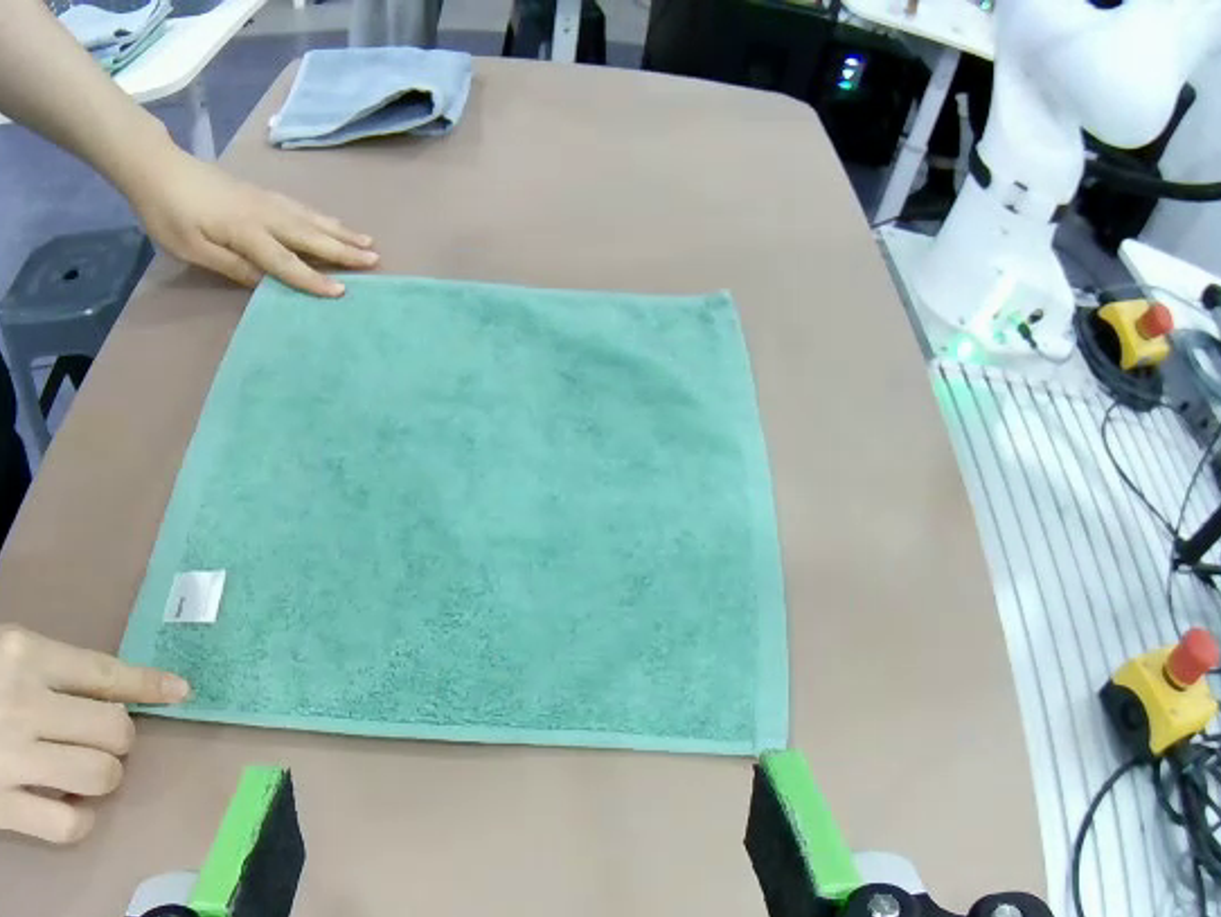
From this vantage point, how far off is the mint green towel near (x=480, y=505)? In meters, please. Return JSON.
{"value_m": 0.454}
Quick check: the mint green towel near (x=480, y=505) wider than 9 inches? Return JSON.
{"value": true}
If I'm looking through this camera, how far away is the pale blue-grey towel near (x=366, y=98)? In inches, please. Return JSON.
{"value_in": 27.3}
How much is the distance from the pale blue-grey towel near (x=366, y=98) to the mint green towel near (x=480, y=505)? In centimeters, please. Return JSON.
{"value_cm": 49.3}
